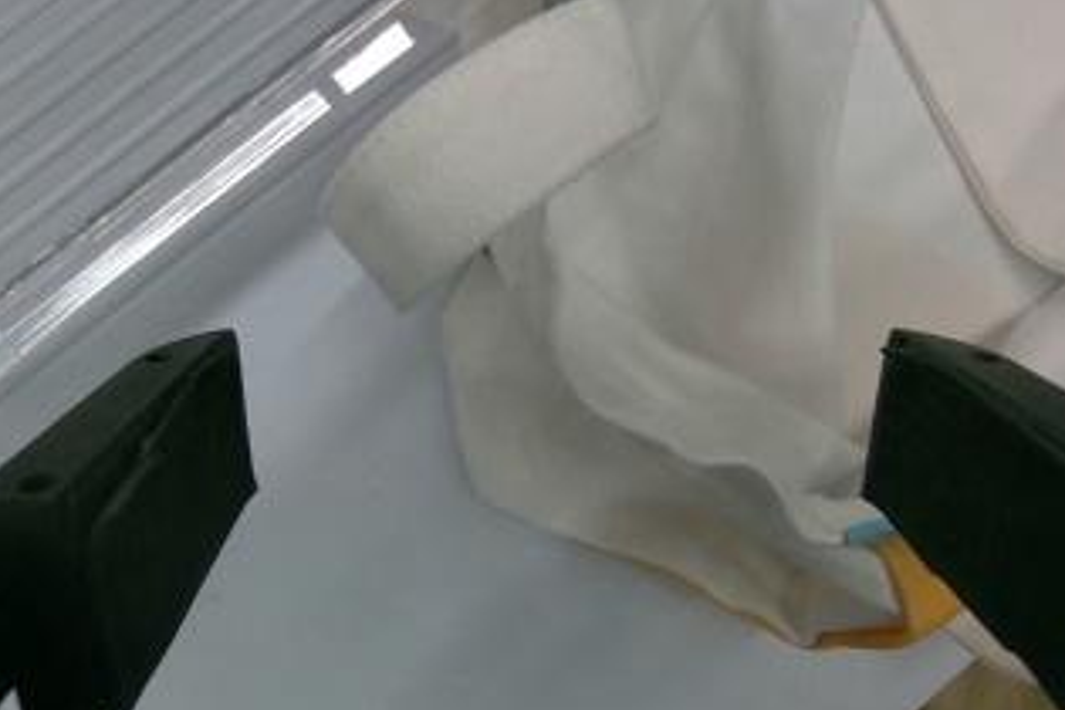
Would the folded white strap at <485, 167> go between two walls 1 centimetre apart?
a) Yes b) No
b
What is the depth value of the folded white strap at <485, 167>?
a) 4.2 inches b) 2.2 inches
a
